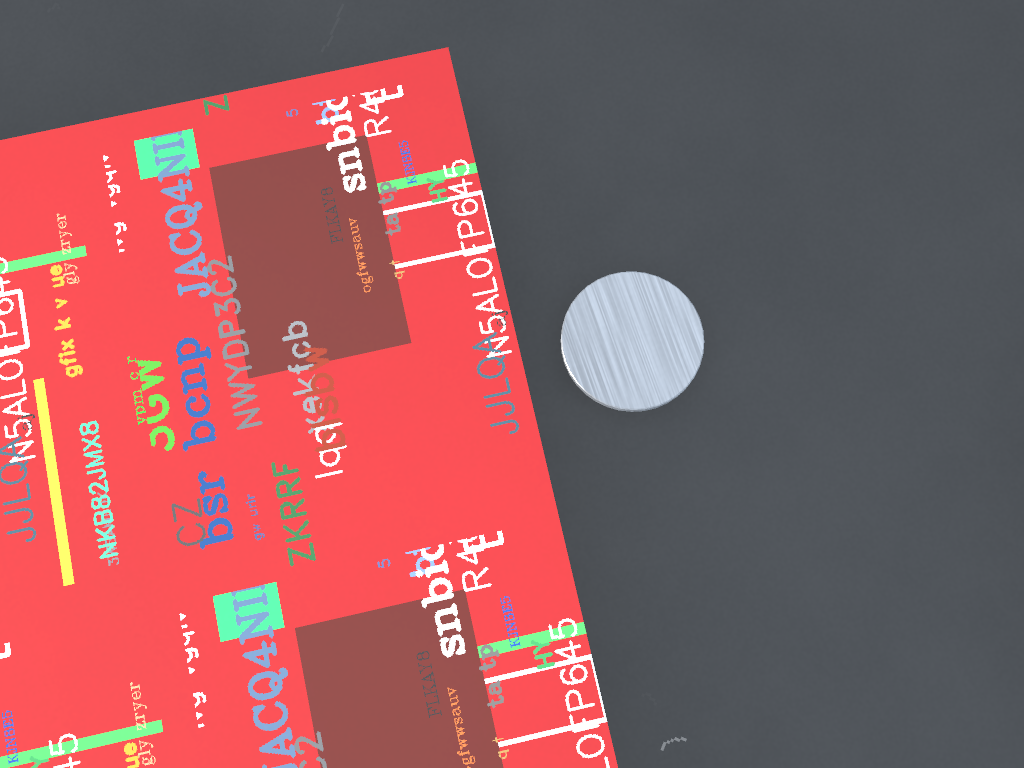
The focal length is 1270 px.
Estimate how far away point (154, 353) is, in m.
0.211
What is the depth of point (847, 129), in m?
0.240
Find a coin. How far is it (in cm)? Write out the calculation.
Pixel: (632, 341)
Edges: (561, 341), (703, 341)
Span in pixels = 703 - 561 = 142 px
Physical span ≈ 2.5 cm
Depth = focal length · physical span / span in pixels = 1270 · 2.5 / 142 = 22.4 cm
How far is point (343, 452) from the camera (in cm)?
20.8
